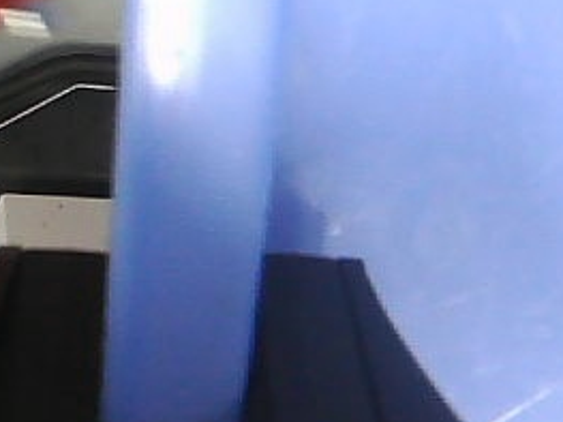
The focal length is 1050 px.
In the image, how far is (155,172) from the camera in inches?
3.53

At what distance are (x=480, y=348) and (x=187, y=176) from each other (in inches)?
2.96

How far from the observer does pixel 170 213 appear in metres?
0.09

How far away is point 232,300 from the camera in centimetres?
9.3

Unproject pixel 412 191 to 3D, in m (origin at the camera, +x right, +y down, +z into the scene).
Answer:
(0.017, -0.003, 0.143)

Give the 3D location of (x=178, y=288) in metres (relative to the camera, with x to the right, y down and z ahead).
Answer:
(-0.009, 0.007, 0.091)

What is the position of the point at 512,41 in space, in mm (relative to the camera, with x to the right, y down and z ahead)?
(30, -22, 139)

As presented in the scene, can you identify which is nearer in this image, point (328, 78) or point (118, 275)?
point (118, 275)

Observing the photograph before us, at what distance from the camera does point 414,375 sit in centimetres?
9.6

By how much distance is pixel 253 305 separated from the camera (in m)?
0.10

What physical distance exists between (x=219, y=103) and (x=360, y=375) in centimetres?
2.7

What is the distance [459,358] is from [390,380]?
0.199 ft

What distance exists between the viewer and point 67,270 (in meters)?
0.11

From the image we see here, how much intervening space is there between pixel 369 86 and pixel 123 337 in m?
0.06

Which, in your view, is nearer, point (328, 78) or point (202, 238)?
point (202, 238)

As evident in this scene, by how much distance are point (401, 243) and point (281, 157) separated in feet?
0.07

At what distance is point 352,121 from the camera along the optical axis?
0.14 m

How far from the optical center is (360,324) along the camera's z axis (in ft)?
0.34

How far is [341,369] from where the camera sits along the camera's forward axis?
9.5 centimetres

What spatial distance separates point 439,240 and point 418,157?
0.041 feet
